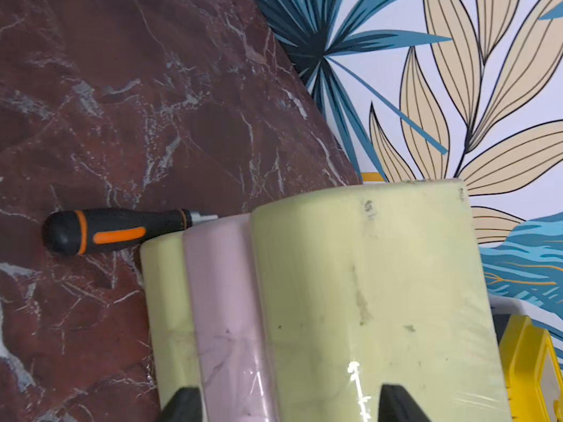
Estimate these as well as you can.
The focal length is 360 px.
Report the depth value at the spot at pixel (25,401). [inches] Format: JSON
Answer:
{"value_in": 10.3}
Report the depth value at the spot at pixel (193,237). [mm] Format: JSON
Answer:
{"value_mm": 249}
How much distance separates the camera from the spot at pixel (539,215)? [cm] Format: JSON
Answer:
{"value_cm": 52.0}
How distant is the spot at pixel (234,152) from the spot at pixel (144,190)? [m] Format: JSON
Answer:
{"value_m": 0.121}
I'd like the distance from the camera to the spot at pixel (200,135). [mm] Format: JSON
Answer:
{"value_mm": 400}
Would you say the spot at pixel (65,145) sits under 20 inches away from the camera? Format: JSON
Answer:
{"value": true}
